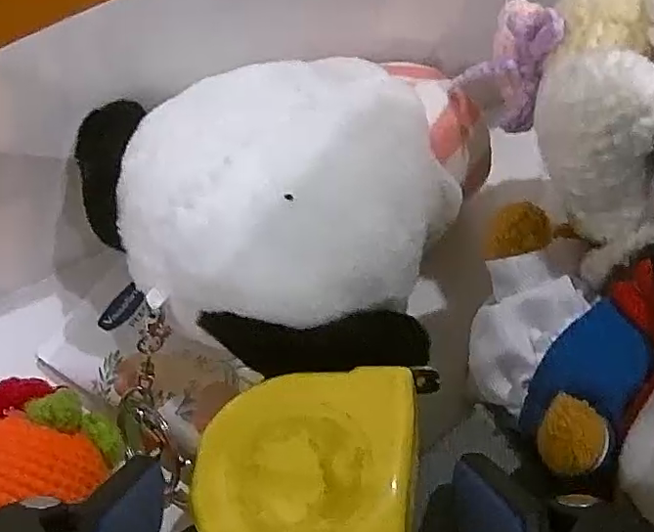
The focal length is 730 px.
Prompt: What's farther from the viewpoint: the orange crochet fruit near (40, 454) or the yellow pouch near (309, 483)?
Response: Seen from the camera, of the orange crochet fruit near (40, 454) and the yellow pouch near (309, 483) the further one is the orange crochet fruit.

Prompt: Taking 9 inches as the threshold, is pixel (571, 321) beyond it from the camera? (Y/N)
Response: N

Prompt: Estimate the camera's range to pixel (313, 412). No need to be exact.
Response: The z-distance from the camera to pixel (313, 412) is 6 inches.

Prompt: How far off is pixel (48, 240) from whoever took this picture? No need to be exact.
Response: From where the picture was taken, pixel (48, 240) is about 9 inches away.

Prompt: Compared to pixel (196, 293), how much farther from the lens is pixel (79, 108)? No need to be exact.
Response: With pixel (196, 293) set to zero depth, pixel (79, 108) sits at 1 inch.

